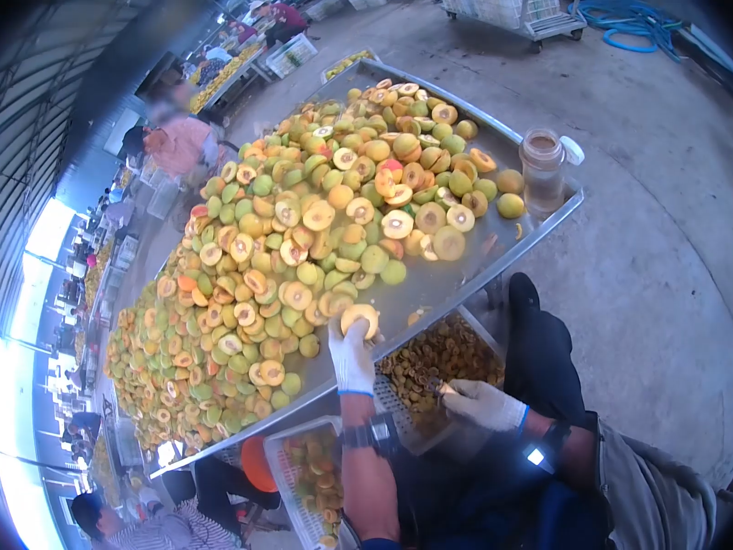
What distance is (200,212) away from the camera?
2.173 ft

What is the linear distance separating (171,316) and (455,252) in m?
0.840

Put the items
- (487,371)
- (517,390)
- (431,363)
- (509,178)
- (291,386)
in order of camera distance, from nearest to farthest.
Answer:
(517,390) → (509,178) → (291,386) → (487,371) → (431,363)

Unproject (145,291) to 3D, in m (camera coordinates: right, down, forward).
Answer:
(-1.307, 0.086, 1.290)

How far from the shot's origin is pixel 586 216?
2.668 feet

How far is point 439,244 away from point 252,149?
2.104 ft

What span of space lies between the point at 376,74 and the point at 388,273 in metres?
0.931

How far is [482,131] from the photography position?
64.2 cm

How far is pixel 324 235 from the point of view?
638 mm

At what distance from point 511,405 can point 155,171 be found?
4450 mm

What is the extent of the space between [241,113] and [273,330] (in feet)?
10.837

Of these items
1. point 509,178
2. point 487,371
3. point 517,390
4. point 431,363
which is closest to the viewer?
point 517,390

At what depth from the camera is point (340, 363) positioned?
1.471 ft

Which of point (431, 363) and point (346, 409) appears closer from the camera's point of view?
point (346, 409)

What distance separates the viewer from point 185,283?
2.235 feet

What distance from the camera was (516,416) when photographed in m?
0.346

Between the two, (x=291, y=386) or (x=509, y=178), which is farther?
(x=291, y=386)

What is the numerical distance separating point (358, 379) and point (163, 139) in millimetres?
1685

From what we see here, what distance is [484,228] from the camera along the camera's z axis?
0.577 m

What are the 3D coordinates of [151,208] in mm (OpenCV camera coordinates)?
(-3173, -1003, 3197)

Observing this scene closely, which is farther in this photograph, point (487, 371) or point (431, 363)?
point (431, 363)

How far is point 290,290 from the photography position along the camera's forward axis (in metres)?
0.663

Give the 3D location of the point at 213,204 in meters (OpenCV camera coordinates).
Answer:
(-0.414, -0.195, 0.672)
